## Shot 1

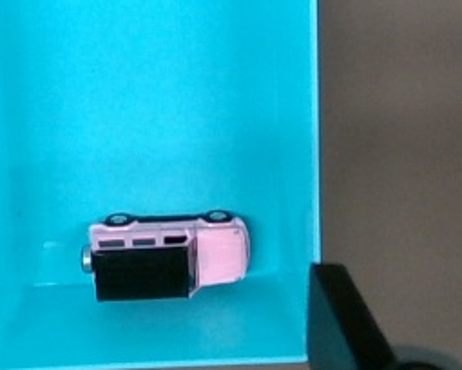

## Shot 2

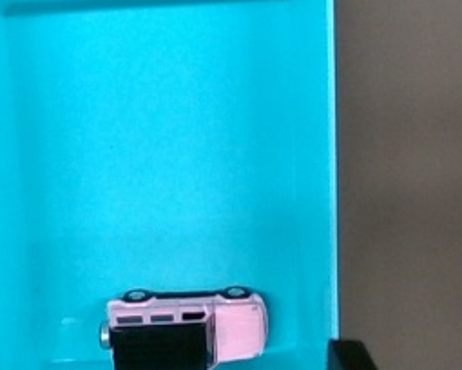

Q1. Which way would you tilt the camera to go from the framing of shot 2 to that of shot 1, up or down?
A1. Down.

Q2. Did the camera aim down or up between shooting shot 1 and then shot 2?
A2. Up.

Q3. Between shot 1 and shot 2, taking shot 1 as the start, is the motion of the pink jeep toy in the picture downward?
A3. Yes.

